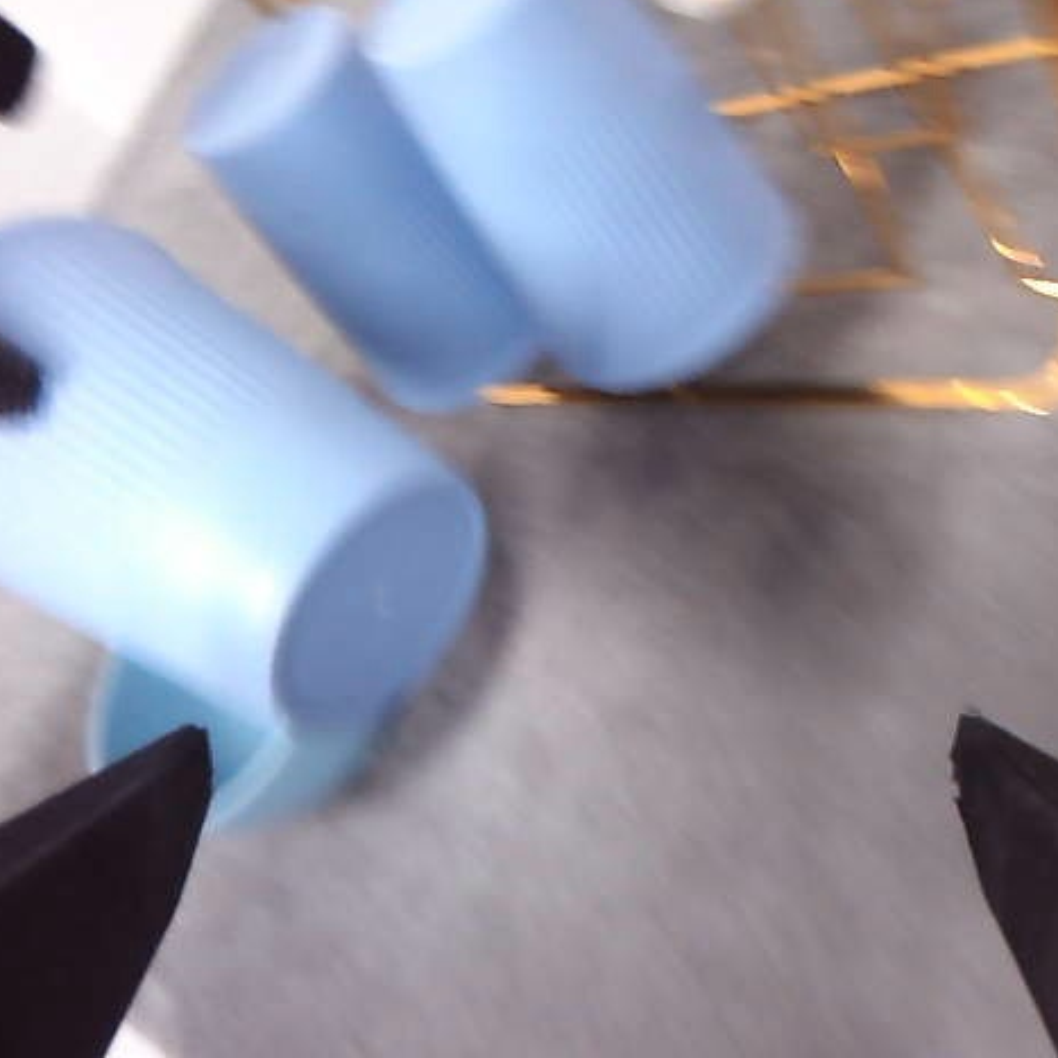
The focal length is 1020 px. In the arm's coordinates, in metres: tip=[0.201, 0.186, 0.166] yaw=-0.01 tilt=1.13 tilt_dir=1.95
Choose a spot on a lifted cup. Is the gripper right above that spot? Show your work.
Lifted cup: pixel (182, 517)
Spot straight below the gripper: (1014, 971)
Offset right in the image ≈ -0.083 m
Offset up in the image ≈ 0.061 m
Image right, in the arm's axes = (cos(yaw), sin(yaw)) = (cos(-0.01), sin(-0.01)) = (1.000, -0.010)
Image up, in the arm's axes = (-sin(yaw), cos(yaw)) = (0.010, 1.000)
Move = offset right × image right + offset up × image up = -0.083 × (1.000, -0.010) + 0.061 × (0.010, 1.000) = (-0.082, 0.062) m
New position = tip + move = (0.201, 0.186) + (-0.082, 0.062) = (0.119, 0.248) m
Length of the move = √((-0.082)² + 0.062²) = 0.103 m
Lined up (within 0.02 m)? 0.103 ≥ 0.02, so no
